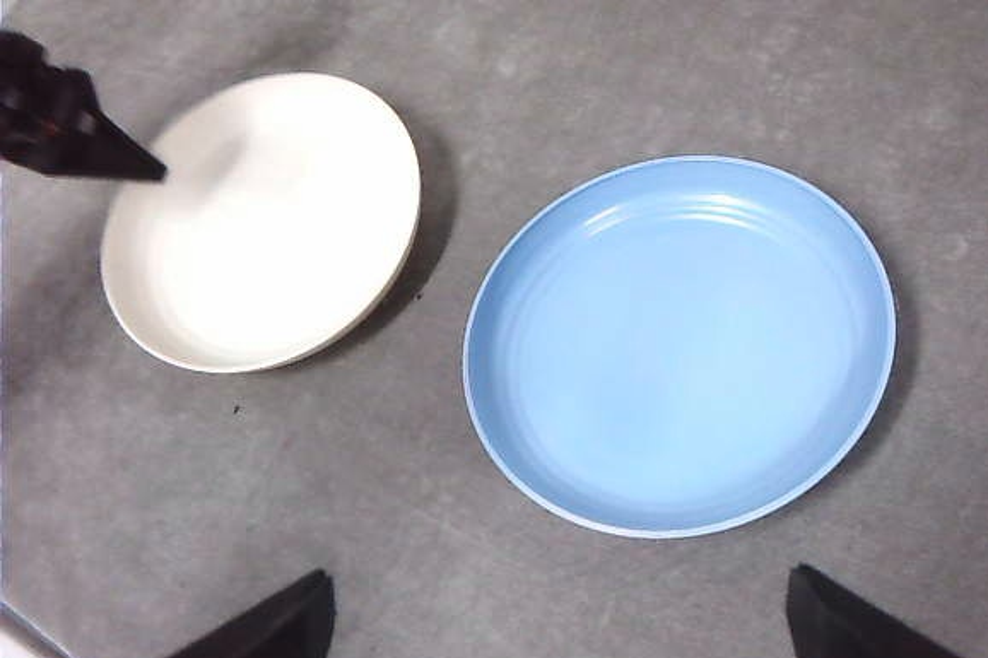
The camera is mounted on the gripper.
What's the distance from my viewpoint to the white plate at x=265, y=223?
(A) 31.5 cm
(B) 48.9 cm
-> B
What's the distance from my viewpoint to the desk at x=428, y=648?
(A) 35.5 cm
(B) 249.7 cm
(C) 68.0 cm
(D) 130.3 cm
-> A
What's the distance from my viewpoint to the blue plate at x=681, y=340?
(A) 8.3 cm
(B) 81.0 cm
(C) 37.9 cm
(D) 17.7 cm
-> C
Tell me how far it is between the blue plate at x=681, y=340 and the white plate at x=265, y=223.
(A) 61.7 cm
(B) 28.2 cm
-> B
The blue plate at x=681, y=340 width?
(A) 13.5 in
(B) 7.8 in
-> B
